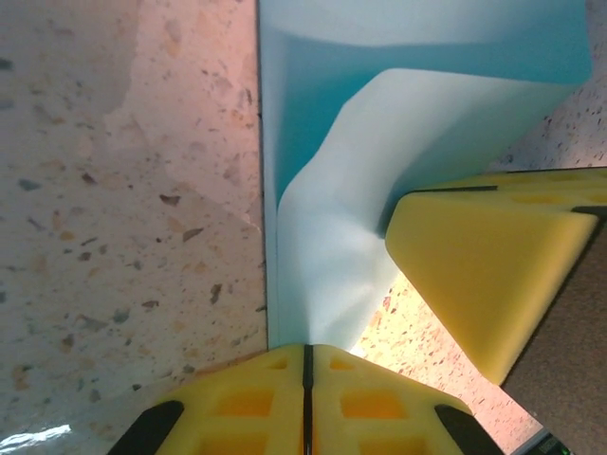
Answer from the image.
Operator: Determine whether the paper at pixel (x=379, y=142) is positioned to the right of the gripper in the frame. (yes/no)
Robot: Yes.
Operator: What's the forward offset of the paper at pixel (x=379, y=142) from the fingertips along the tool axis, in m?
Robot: The paper at pixel (x=379, y=142) is 0.014 m ahead.
